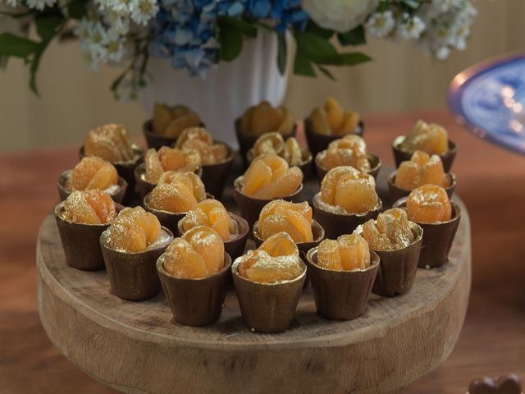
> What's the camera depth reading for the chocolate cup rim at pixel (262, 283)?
736 mm
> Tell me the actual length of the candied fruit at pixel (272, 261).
31 mm
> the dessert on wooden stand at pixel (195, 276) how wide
35 mm
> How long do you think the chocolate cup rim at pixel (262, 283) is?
37 mm
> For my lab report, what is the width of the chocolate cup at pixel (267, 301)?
41 mm
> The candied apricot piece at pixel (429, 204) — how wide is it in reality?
24 mm
